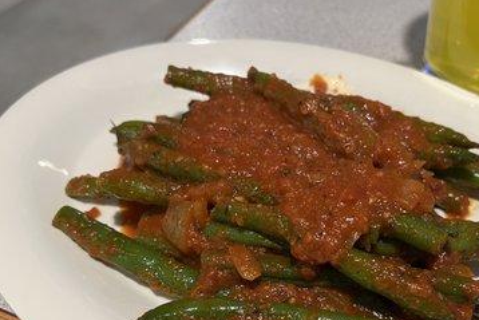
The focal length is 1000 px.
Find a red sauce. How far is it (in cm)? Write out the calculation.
Location: (308, 170)
Endpoints: (185, 119), (428, 210)
Size in pixels = √((428 − 185)² + (210 − 119)²) = 259 px
Actual size ≈ 9.3 cm
Depth = focal length × actual size / size in pixels = 1000 × 9.3 / 259 = 35.9 cm
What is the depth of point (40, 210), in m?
0.351
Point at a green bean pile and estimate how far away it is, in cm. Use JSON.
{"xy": [257, 238], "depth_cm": 34.6}
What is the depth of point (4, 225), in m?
0.337
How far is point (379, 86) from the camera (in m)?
0.423
